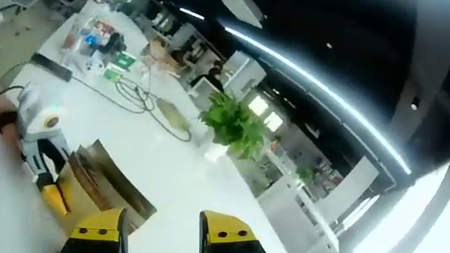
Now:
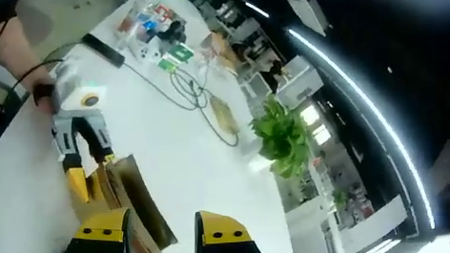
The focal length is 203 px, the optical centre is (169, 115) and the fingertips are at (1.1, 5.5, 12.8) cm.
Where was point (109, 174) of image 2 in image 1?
[82, 160]
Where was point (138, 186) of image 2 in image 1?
[113, 171]
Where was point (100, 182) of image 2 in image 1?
[77, 178]
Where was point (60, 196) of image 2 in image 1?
[38, 211]
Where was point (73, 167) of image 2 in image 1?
[48, 184]
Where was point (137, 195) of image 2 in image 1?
[114, 179]
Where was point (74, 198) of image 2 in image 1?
[54, 212]
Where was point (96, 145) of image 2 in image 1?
[61, 162]
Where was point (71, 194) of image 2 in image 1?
[49, 209]
